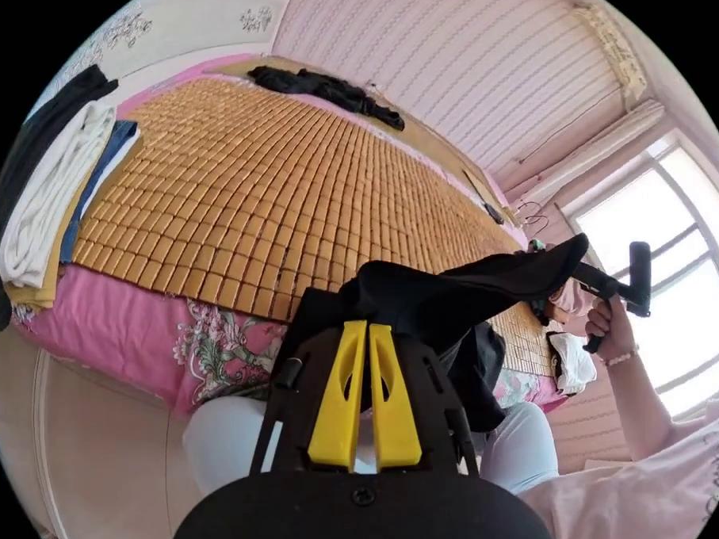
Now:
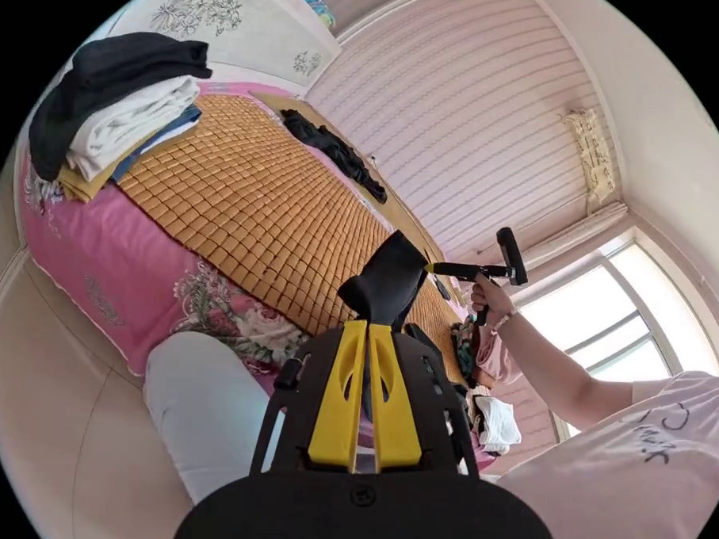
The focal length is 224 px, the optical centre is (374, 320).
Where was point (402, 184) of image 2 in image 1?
[415, 103]
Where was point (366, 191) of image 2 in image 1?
[378, 121]
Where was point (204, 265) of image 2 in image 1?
[198, 308]
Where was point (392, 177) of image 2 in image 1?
[402, 98]
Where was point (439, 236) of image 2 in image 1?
[474, 149]
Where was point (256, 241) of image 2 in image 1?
[256, 239]
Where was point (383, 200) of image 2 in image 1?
[401, 127]
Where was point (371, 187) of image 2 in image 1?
[382, 115]
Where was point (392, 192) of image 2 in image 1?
[407, 115]
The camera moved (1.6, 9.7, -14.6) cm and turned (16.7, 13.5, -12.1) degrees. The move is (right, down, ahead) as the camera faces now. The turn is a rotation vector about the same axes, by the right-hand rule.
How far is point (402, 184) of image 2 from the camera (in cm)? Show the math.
In image 1: (415, 103)
Lens distortion: too large to triangulate
Estimated depth: about 221.1 cm
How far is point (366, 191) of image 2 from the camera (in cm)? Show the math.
In image 1: (378, 121)
Lens distortion: too large to triangulate
Estimated depth: about 141.7 cm
